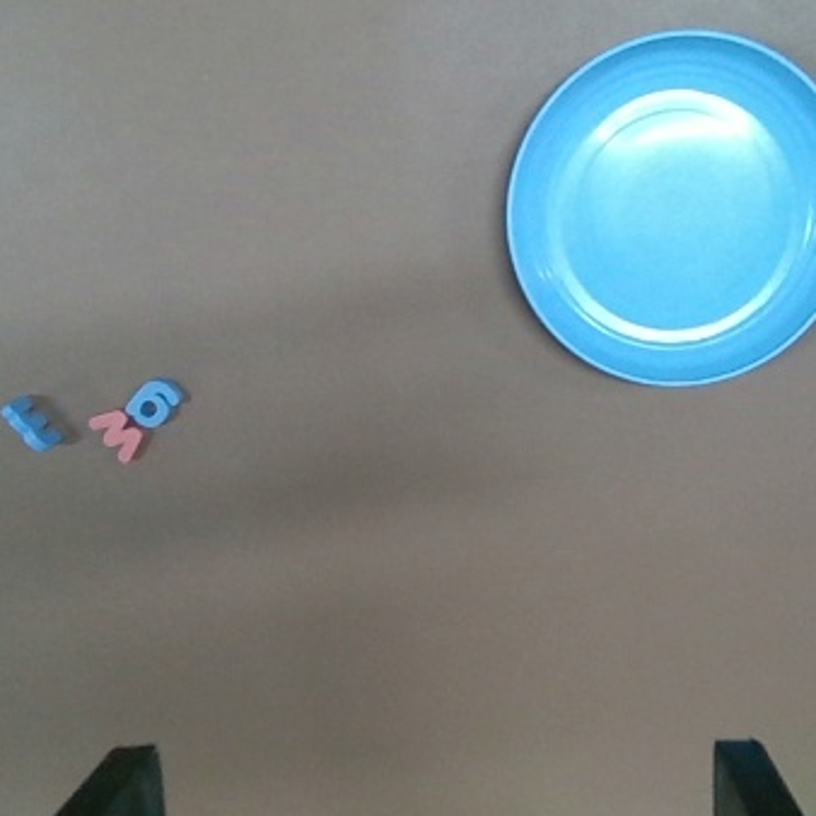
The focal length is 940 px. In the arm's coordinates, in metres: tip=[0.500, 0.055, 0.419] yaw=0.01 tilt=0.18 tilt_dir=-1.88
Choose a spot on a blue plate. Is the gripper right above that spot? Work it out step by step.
Blue plate: pixel (682, 206)
Where the gripper would land: (516, 319)
Gap right in the image: about 0.098 m
Gap up in the image: about 0.067 m
Image right, in the arm's axes = (cos(yaw), sin(yaw)) = (cos(0.01), sin(0.01)) = (1.000, 0.010)
Image up, in the arm's axes = (-sin(yaw), cos(yaw)) = (-0.010, 1.000)
Move = gap right * image right + gap up * image up = 0.098 * (1.000, 0.010) + 0.067 * (-0.010, 1.000) = (0.097, 0.068) m
Target = tip + move = (0.500, 0.055) + (0.097, 0.068) = (0.597, 0.123) m
Length of the move = sqrt(0.097^2 + 0.068^2) = 0.118 m
Lined up (within 0.02 m)? 0.118 >= 0.02, so no
